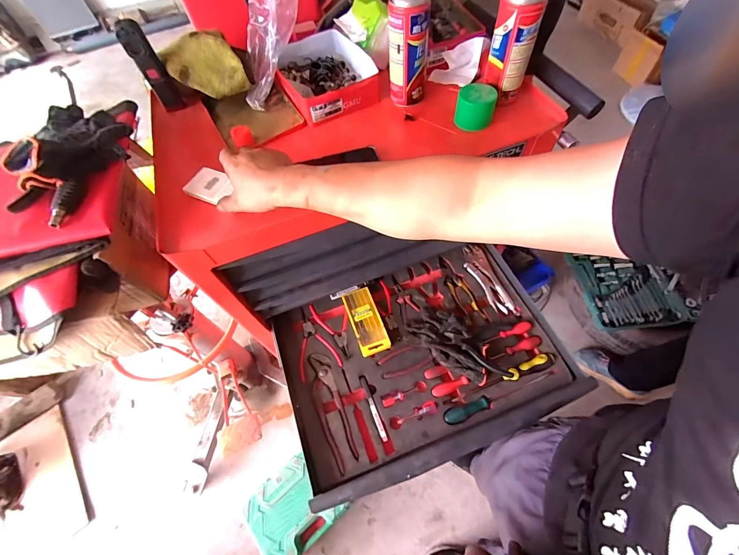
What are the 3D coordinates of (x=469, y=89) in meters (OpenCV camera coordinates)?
(0.165, -0.310, 0.544)

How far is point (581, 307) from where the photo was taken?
1295mm

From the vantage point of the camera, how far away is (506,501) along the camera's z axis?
538 mm

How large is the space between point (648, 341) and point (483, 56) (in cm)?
120.1

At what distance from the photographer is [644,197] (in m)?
0.210

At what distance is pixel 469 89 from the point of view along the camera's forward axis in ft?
1.781

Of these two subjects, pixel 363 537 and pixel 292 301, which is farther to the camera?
pixel 363 537

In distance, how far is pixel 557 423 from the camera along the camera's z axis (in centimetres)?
51.5

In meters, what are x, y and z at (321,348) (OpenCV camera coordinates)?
(-0.108, 0.163, 0.751)

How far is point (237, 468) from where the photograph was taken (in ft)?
4.055

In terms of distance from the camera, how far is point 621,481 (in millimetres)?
305

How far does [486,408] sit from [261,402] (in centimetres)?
99.5

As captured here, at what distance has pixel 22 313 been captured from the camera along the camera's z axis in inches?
17.08

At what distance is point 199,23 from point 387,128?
0.548m

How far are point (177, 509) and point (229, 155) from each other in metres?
1.354

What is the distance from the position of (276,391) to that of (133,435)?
0.582 metres

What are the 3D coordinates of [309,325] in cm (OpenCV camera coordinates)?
(-14.2, 11.2, 78.0)

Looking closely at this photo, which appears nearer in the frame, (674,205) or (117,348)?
(674,205)

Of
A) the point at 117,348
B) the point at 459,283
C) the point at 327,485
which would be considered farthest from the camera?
the point at 459,283

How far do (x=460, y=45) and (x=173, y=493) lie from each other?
5.354ft

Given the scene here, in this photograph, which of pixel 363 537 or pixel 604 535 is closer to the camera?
pixel 604 535

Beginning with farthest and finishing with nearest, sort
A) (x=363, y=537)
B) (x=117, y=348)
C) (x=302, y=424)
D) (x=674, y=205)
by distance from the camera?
1. (x=363, y=537)
2. (x=302, y=424)
3. (x=117, y=348)
4. (x=674, y=205)

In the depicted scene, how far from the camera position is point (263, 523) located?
39.28 inches
